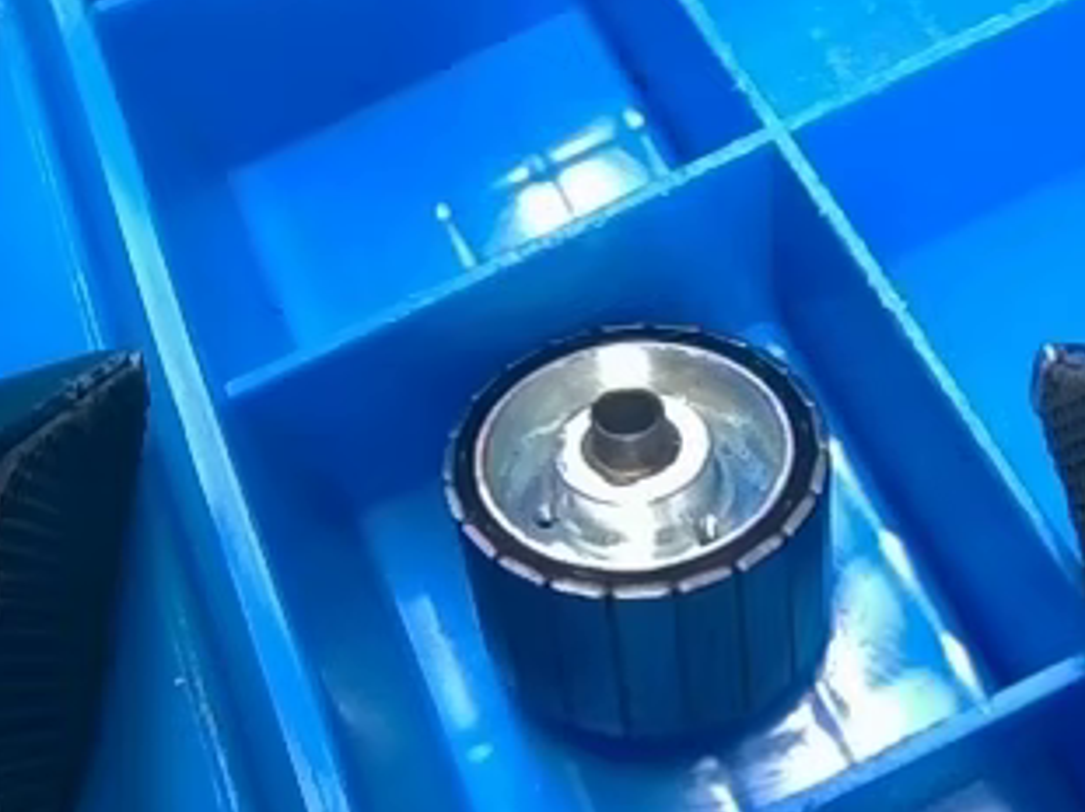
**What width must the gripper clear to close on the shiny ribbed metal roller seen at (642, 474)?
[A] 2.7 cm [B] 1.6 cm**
A

